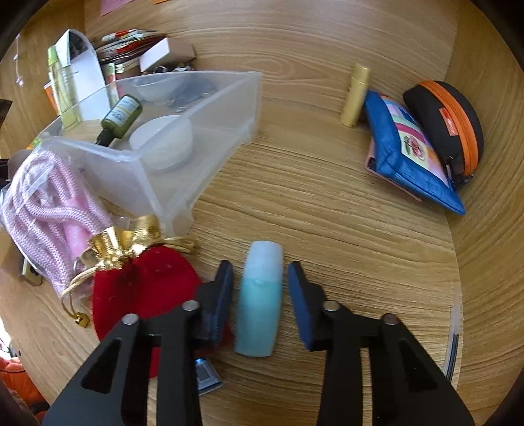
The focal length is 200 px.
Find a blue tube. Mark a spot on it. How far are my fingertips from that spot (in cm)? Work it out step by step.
Where the fingertips would meet: pixel (260, 274), depth ≈ 12.9 cm
Blue tube: pixel (260, 301), depth ≈ 10.5 cm
Forward = object depth − fingertip depth = 10.5 − 12.9 = -2.4 cm
Right of the fingertips ≈ 0.0 cm
Down from the fingertips ≈ 0.9 cm
Straight-line distance = √(forward² + right² + down²) = √((-2.4)² + 0.0² + 0.9²) = 2.6 cm
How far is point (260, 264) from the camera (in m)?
0.116
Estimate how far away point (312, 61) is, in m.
0.242
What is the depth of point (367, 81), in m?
0.198
